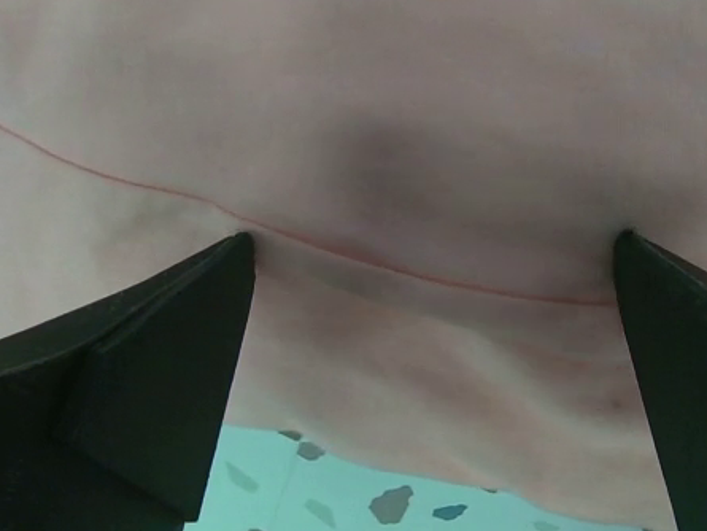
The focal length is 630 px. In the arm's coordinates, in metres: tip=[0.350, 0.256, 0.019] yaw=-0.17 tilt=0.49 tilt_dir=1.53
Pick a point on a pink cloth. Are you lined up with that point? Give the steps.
Pink cloth: pixel (437, 35)
Going straight down, the gripper lands at: (433, 246)
Offset right in the picture ≈ 0.001 m
Offset up in the picture ≈ 0.050 m
Picture right, in the arm's axes = (cos(yaw), sin(yaw)) = (cos(-0.17), sin(-0.17)) = (0.986, -0.169)
Picture up, in the arm's axes = (-sin(yaw), cos(yaw)) = (0.169, 0.986)
Move = offset right × picture right + offset up × picture up = 0.001 × (0.986, -0.169) + 0.050 × (0.169, 0.986) = (0.009, 0.049) m
Goal = tip + move = (0.350, 0.256) + (0.009, 0.049) = (0.359, 0.305) m
Distance to move = √(0.009² + 0.049²) = 0.050 m
Lined up (within 0.02 m)? 0.050 ≥ 0.02, so no
